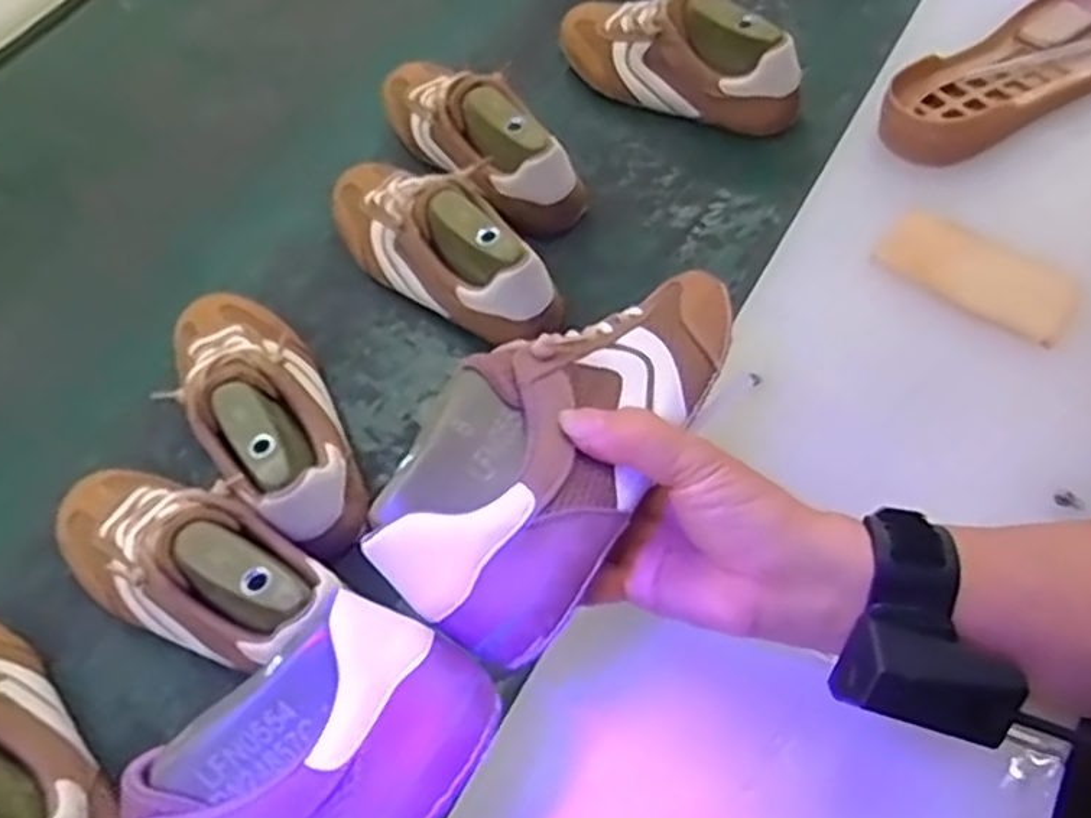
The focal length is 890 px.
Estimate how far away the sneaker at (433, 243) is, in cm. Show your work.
Edge pixels: (335, 181), (564, 306)
Real span across the line of sight ~ 19.3 cm
Span in pixels = sqrt((564 - 335)**2 + (306 - 181)**2) = 261 px
Distance from the camera = focal length * real span / span in pixels = 890 * 19.3 / 261 = 65.8 cm
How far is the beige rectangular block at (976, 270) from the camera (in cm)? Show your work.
Edge pixels: (887, 231), (1073, 318)
Real span across the line of sight ~ 12.8 cm
Span in pixels = sqrt((1073 - 887)**2 + (318 - 231)**2) = 205 px
Distance from the camera = focal length * real span / span in pixels = 890 * 12.8 / 205 = 55.6 cm
